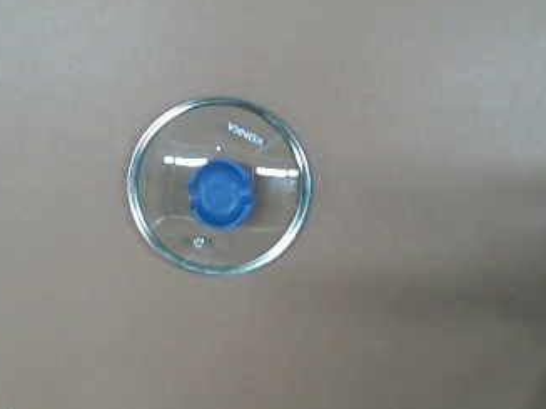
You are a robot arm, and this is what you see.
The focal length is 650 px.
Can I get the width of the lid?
172 millimeters
